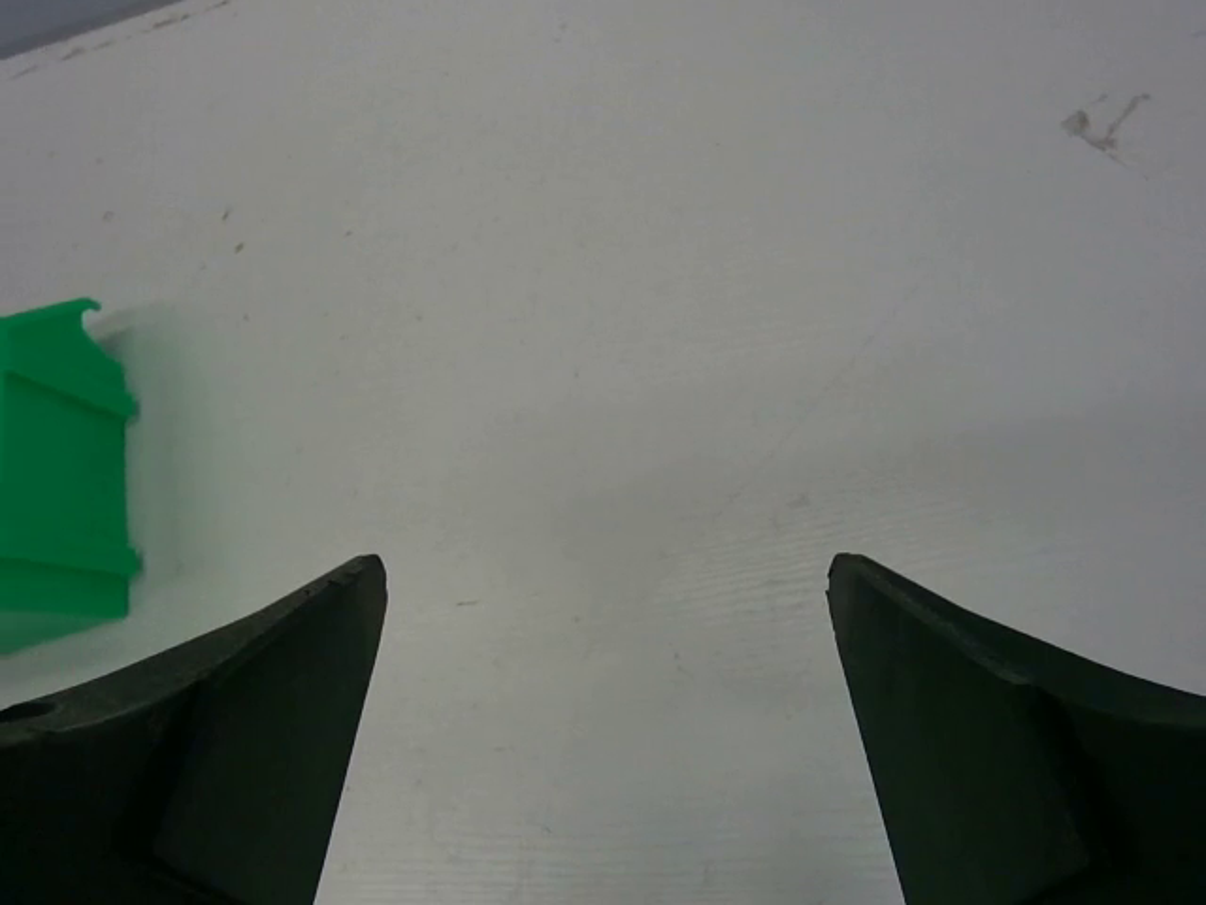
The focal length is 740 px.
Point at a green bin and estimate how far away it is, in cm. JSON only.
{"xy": [68, 564], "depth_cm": 33.0}
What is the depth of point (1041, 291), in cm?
28.8
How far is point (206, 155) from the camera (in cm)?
42.5
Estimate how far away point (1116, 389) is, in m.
0.273
